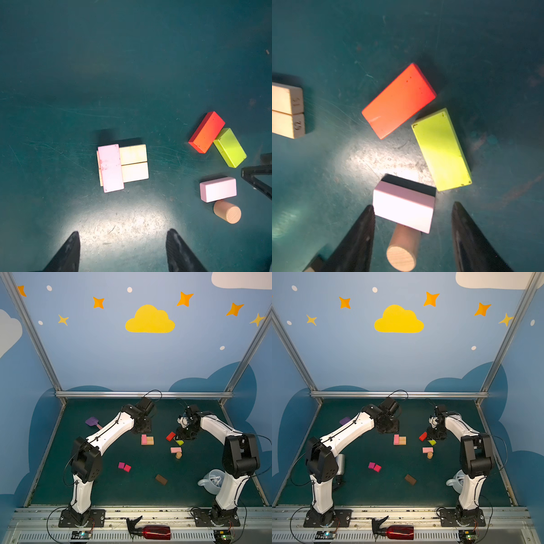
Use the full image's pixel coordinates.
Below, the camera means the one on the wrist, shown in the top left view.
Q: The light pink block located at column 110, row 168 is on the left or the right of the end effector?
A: left
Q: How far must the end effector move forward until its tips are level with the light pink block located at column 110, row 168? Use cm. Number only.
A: 11.4
